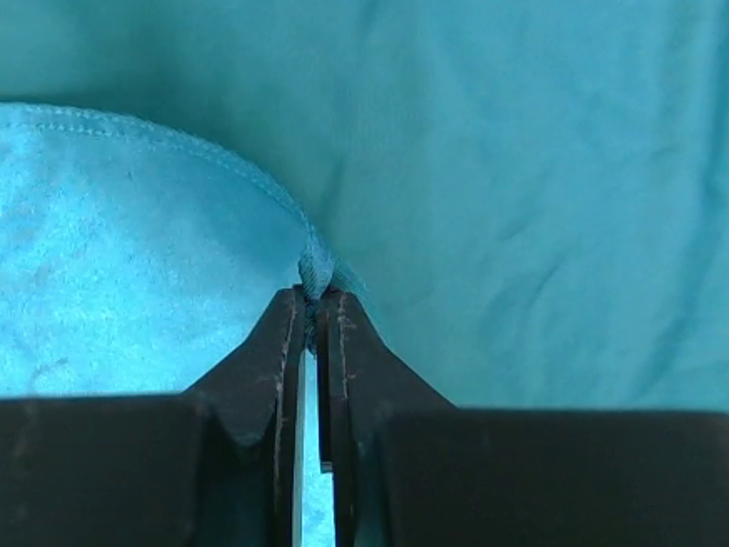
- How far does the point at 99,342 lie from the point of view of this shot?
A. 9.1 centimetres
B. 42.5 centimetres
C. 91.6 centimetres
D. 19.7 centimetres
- D
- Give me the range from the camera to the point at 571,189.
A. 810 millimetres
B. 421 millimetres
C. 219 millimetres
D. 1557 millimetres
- C
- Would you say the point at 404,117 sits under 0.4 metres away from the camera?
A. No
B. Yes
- B
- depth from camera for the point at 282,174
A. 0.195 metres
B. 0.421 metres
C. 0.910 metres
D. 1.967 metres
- A
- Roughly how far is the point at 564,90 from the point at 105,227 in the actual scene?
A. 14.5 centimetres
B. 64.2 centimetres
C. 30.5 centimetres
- A
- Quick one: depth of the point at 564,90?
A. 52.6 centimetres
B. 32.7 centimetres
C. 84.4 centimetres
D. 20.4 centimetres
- D
